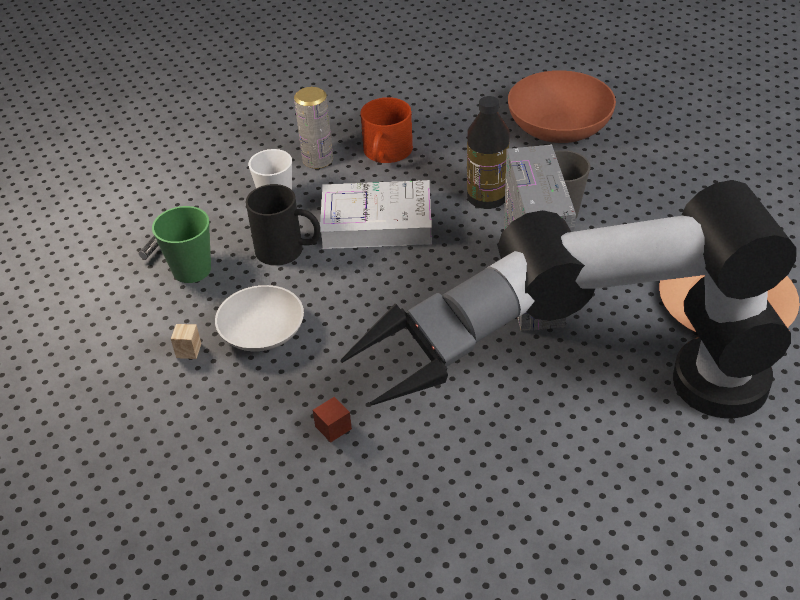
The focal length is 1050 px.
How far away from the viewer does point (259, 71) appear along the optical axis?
6.624 ft

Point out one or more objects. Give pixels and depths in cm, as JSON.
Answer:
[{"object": "cube", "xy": [332, 419], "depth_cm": 135.1}]

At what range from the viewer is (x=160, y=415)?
4.637 ft

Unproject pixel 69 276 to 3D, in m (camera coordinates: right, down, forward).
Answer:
(-0.509, -0.036, 1.621)

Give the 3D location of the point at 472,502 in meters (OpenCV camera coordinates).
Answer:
(0.089, 0.249, 1.292)

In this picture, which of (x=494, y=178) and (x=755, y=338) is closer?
(x=755, y=338)

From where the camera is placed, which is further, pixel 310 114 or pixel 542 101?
pixel 542 101

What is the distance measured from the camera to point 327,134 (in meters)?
1.751

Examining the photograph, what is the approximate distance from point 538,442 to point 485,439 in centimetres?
6.8

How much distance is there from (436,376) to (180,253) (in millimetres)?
505

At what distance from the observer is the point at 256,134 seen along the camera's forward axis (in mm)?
1870

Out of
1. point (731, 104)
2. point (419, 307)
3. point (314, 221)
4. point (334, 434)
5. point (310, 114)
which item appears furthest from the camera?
point (731, 104)

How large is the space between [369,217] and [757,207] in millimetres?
633

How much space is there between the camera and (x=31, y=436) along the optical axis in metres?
1.397

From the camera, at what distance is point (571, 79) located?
1874 mm

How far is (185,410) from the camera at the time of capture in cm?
141.8

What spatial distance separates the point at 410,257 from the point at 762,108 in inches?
28.47

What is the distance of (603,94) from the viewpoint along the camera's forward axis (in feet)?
6.036
